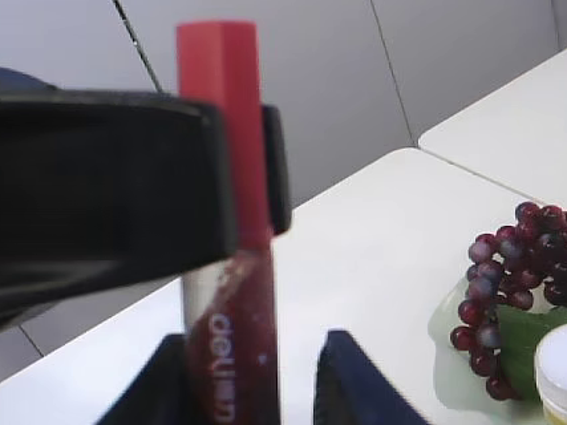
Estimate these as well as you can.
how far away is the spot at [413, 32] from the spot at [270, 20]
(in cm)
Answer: Roughly 31.2 cm in a straight line.
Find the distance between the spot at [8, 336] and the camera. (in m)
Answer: 1.181 m, roughly.
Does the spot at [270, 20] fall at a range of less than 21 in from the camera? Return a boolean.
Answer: False
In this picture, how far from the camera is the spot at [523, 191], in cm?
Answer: About 70.4 cm from the camera.
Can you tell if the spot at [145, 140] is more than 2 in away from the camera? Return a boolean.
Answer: True
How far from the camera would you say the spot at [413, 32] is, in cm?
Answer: The spot at [413, 32] sits about 127.9 cm away.
